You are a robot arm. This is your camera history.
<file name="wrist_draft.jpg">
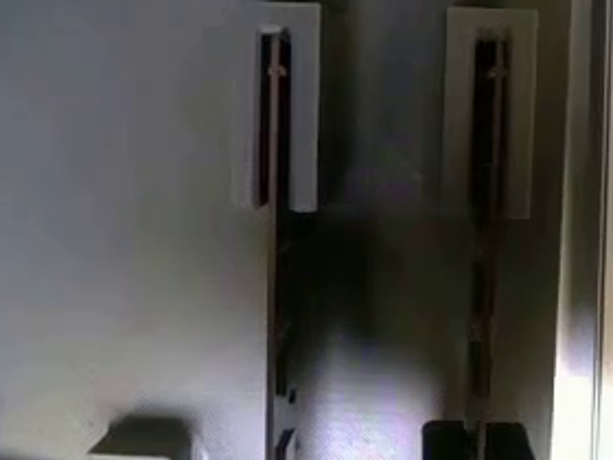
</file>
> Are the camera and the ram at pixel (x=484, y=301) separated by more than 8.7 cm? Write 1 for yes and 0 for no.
1
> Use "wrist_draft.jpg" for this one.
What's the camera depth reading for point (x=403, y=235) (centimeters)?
Maybe 16.9 cm.
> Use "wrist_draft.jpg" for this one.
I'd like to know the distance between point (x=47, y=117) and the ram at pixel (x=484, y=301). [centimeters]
Somewhere around 9.3 cm.
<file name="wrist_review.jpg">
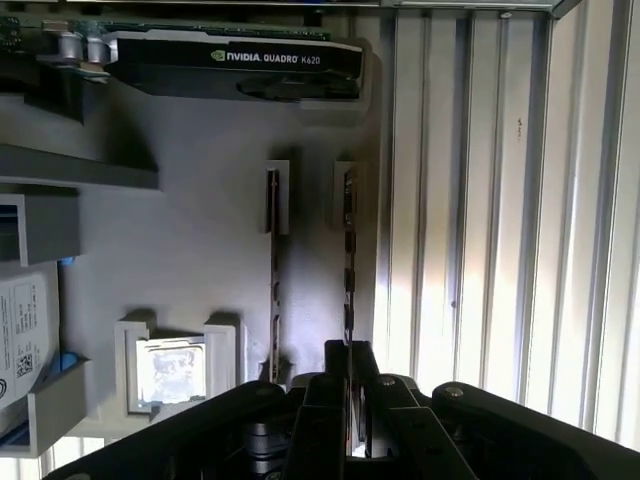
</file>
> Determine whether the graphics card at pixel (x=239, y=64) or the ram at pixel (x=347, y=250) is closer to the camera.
The graphics card is the nearer one.
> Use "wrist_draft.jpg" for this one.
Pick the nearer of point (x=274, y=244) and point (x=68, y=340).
Looks like point (x=274, y=244).
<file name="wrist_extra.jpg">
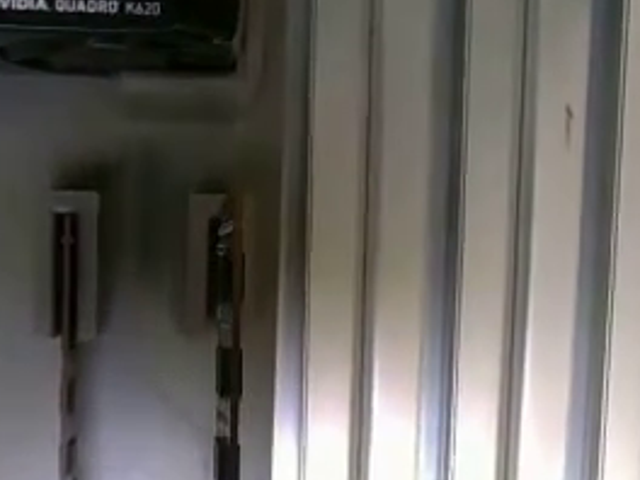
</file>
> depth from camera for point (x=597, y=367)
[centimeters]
Roughly 26.5 cm from the viewpoint.
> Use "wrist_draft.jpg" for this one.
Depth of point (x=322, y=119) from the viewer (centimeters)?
Roughly 16.8 cm from the viewpoint.
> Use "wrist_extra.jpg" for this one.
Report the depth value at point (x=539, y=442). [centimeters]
26.3 cm from the camera.
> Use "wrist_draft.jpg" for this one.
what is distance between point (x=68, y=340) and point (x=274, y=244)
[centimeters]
roughly 5.4 cm
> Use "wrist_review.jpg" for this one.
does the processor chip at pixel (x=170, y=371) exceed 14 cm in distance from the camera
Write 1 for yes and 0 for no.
1
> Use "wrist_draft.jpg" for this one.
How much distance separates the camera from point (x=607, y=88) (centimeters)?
It's roughly 16.4 cm from the lens.
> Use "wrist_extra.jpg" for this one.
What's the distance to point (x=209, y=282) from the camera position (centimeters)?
Roughly 24.1 cm.
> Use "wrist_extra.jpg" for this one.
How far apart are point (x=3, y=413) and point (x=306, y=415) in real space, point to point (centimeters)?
Around 8.0 cm, point to point.
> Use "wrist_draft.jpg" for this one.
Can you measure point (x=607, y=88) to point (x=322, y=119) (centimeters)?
Around 5.6 cm, point to point.
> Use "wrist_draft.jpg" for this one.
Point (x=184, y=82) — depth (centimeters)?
17.1 cm, roughly.
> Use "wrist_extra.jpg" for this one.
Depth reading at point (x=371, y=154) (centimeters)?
I'd say 25.9 cm.
